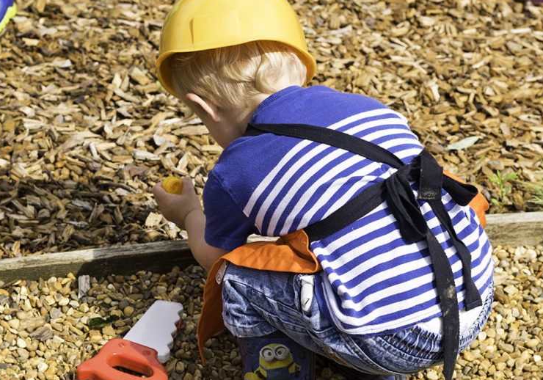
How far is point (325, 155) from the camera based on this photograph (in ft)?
7.13

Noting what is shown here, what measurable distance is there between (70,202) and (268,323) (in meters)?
1.33

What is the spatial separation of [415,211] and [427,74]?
216 centimetres

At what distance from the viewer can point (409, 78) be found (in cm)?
413

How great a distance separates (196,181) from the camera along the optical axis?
3.49 metres

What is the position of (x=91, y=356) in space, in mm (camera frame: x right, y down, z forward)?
(-624, 578, 2786)

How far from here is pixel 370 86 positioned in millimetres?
4048

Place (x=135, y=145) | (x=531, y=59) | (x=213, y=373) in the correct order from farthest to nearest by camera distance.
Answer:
(x=531, y=59)
(x=135, y=145)
(x=213, y=373)

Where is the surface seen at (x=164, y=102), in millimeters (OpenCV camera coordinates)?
(-506, -415, 3860)

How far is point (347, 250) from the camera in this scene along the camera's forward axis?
7.09 ft

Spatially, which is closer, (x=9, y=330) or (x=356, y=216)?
(x=356, y=216)

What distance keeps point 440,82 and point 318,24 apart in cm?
76

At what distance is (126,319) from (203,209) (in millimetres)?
613

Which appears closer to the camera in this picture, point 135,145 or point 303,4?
point 135,145

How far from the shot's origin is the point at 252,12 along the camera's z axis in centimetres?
232

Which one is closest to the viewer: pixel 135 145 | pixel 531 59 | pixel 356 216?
pixel 356 216

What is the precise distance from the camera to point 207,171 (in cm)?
355

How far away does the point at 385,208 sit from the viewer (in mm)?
2171

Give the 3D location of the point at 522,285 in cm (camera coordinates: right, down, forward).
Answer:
(98, 37, 320)

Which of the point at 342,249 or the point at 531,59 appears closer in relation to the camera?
the point at 342,249

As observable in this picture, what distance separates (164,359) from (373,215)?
3.37 ft

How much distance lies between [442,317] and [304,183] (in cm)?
52

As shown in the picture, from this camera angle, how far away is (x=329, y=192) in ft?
7.07
